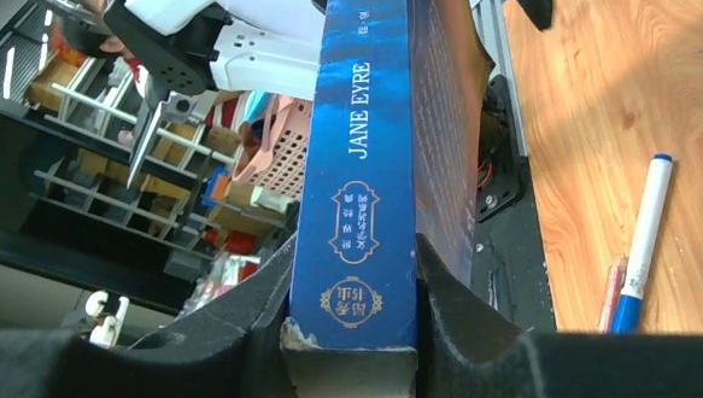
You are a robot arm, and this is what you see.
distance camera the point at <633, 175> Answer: The point at <633, 175> sits about 41.3 centimeters away.
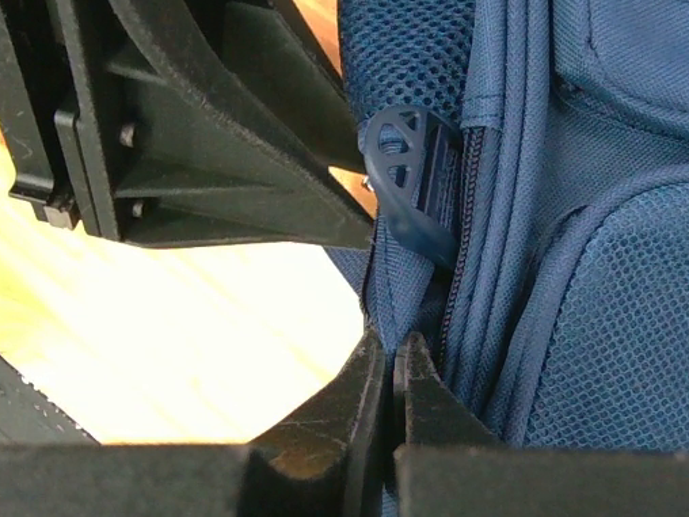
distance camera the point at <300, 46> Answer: The point at <300, 46> sits about 18.4 centimeters away.
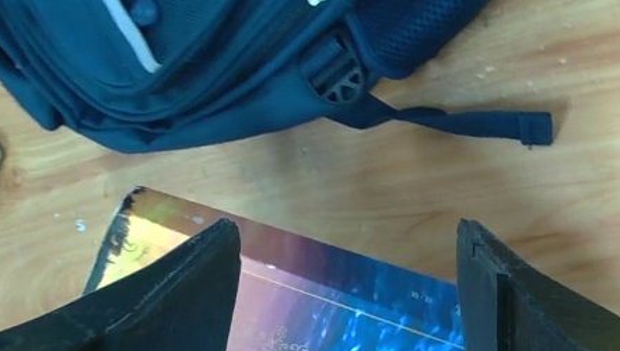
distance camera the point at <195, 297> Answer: The point at <195, 297> sits about 11.2 centimeters away.
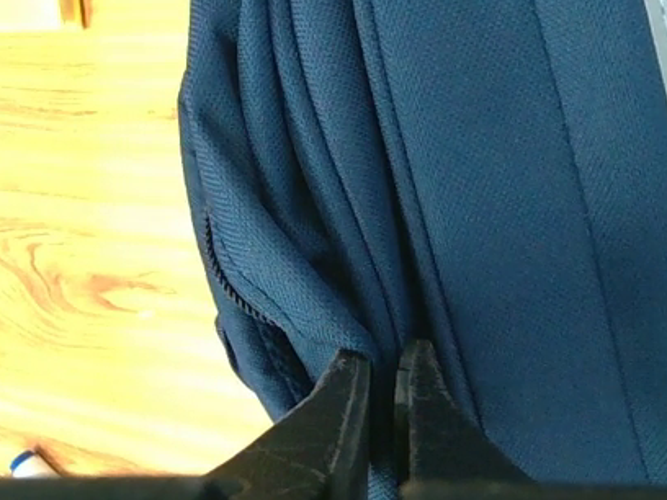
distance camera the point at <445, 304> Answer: The point at <445, 304> sits about 15.9 centimeters away.
